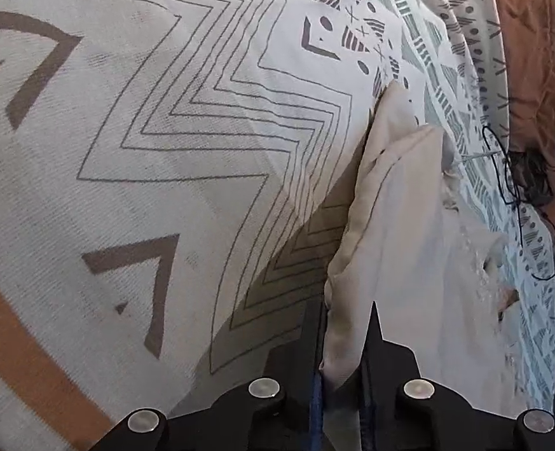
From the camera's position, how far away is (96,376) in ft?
0.337

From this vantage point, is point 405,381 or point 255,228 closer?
point 405,381

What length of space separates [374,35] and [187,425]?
0.361m

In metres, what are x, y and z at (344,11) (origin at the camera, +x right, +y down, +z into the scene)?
(0.054, -0.188, 0.303)

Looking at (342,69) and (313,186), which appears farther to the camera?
(342,69)

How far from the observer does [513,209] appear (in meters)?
0.775

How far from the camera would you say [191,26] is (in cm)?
15.8

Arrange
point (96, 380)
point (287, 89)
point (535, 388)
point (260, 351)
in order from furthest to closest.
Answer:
point (535, 388) > point (287, 89) > point (260, 351) > point (96, 380)

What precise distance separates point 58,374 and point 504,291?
1.929 feet

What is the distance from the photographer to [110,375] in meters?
0.107

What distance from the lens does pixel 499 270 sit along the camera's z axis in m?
0.513

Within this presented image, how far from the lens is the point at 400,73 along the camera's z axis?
1.238ft

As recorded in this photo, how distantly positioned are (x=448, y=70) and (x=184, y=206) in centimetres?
56.7

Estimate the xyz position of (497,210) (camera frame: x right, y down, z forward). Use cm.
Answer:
(39.1, -2.5, 62.1)

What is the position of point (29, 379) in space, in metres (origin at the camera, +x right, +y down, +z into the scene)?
(-0.070, 0.042, 0.087)

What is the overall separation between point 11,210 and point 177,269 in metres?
0.062

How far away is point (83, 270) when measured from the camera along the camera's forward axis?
0.350 ft

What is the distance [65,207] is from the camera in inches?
4.12

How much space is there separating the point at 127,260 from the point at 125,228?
0.41 inches

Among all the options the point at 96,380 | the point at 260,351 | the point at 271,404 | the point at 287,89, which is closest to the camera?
the point at 271,404

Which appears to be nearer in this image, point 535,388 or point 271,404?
point 271,404

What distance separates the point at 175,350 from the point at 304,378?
0.061 metres

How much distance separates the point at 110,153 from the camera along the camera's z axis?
4.72 inches
